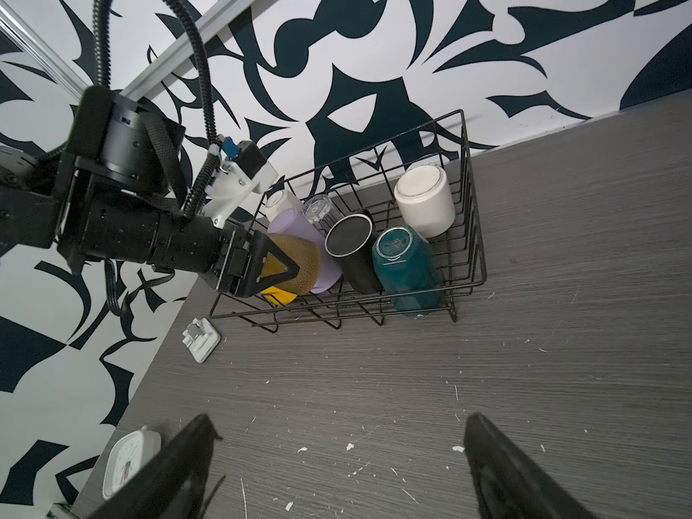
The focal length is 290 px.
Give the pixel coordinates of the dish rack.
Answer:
[478,270]

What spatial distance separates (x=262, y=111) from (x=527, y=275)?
0.618 meters

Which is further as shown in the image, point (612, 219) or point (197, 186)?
point (612, 219)

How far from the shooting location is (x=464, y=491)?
1.001 feet

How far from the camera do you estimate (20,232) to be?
204mm

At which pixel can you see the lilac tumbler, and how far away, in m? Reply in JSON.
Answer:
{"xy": [290, 222], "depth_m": 0.451}

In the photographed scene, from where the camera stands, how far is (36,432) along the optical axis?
1.906ft

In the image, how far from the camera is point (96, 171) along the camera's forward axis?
226 mm

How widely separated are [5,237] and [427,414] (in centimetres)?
42.6

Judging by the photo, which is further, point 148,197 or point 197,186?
point 197,186

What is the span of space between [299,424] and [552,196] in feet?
1.677

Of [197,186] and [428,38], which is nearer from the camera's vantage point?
[197,186]

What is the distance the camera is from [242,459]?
44.5 cm

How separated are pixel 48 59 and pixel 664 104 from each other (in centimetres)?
121.4

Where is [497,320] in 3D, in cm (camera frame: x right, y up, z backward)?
(20.0, -7.7, -38.9)

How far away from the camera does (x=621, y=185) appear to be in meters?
0.421

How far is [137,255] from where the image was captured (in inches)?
10.15

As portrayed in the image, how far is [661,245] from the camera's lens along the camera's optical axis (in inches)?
13.95

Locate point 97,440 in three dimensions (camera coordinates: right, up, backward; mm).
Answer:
(-584, -396, -664)

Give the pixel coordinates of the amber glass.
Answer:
(310,257)
